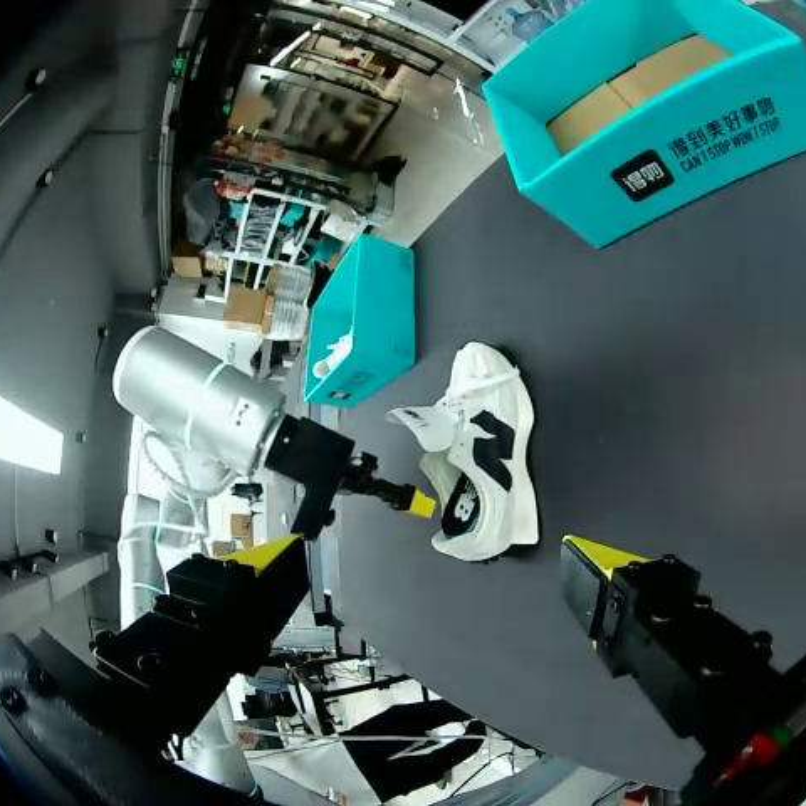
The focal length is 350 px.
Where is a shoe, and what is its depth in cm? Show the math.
Position in the image: (472, 435)
Edge pixels: (423, 470), (529, 434)
Apparent size = sqrt((529 - 423)^2 + (470 - 434)^2) = 112 px
Physical size: about 14.0 cm
Depth = focal length * physical size / apparent size = 350 * 14.0 / 112 = 43.8 cm
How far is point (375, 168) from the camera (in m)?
3.07
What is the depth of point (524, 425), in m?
0.43
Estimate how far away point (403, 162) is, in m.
3.03
